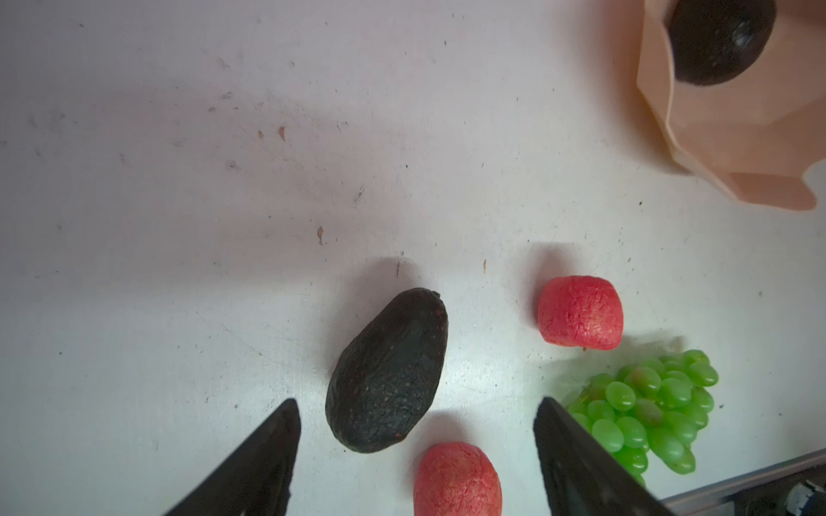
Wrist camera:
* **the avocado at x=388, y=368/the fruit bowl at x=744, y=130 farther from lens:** The fruit bowl
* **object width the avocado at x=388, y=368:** 5 cm
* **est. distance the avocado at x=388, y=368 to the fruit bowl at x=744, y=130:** 38 cm
